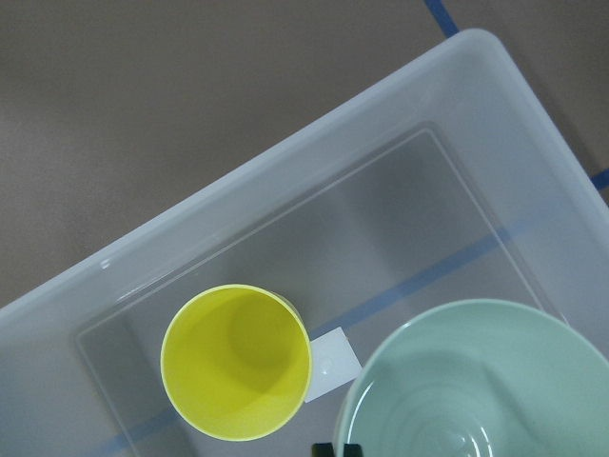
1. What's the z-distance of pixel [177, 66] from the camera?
approx. 321mm
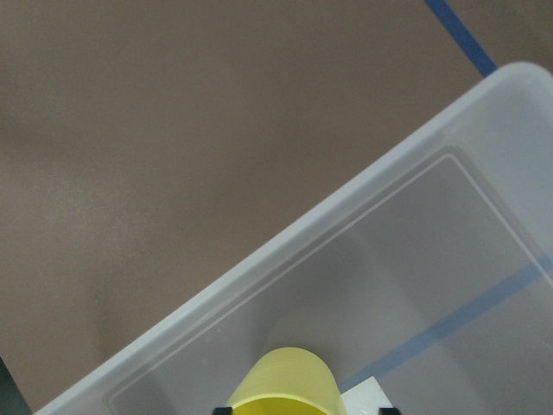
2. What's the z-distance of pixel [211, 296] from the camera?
approx. 186mm
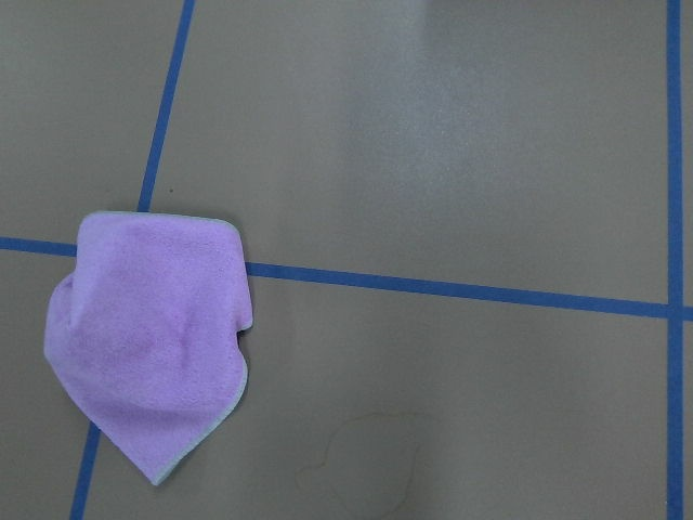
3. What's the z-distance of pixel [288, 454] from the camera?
approx. 351mm
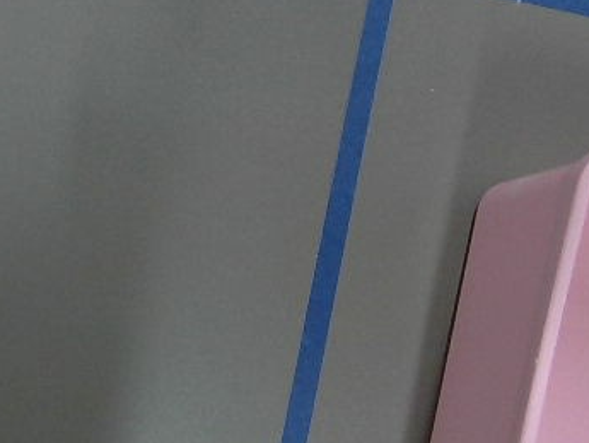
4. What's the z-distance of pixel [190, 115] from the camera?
approx. 311mm
